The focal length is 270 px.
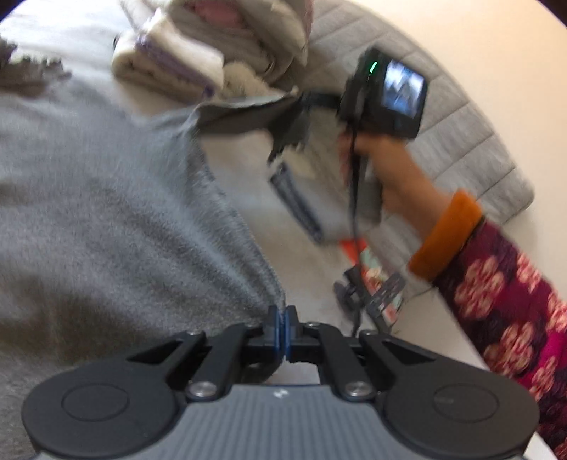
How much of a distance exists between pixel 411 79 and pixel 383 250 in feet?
2.009

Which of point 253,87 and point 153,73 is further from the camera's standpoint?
point 253,87

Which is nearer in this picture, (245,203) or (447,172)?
(245,203)

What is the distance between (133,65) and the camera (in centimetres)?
29.6

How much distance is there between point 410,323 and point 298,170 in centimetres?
59.7

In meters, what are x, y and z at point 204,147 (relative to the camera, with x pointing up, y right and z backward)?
(0.158, -0.118, -0.379)

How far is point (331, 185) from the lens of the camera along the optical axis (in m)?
0.739

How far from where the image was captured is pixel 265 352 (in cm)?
9.9

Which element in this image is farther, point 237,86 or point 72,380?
point 237,86

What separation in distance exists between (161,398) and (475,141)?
3.324ft

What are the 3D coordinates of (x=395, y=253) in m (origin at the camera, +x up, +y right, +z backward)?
(-0.014, 0.350, -0.754)

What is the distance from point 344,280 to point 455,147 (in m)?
0.638

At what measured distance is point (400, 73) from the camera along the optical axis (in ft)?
0.652

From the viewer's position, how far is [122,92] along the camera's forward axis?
0.939 ft

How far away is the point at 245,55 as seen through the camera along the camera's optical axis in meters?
0.663

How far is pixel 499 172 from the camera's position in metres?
0.639

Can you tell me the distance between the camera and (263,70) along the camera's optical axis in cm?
76.8
